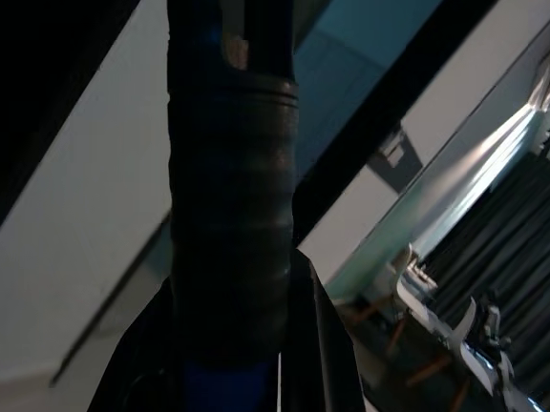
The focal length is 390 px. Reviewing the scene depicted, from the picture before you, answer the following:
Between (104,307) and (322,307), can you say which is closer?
(322,307)

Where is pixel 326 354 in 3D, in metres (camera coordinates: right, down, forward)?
(0.009, 0.027, 0.071)

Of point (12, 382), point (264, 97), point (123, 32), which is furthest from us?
point (12, 382)

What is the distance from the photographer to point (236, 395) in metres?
0.070

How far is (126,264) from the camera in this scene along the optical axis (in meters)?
0.851

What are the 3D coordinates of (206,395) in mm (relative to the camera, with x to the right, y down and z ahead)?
(-12, 34, 69)

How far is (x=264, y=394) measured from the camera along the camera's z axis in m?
0.071

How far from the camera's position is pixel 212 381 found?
69mm

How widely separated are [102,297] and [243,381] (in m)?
0.895

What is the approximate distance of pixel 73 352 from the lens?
0.902 m

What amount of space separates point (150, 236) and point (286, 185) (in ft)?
2.707

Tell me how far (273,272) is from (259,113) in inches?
1.09

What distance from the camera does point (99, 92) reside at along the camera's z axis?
56.5 centimetres

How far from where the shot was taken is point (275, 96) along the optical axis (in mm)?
65

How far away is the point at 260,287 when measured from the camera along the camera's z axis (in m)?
0.068

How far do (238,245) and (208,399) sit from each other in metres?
0.029

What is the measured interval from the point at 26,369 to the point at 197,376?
3.213ft

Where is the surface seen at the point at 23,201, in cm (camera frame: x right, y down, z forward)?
(-38.5, -0.7, 59.5)

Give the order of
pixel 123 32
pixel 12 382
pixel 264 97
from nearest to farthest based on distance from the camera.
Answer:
pixel 264 97 < pixel 123 32 < pixel 12 382

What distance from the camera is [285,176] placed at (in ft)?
0.227

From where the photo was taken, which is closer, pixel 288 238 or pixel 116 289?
pixel 288 238

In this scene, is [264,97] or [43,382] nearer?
[264,97]
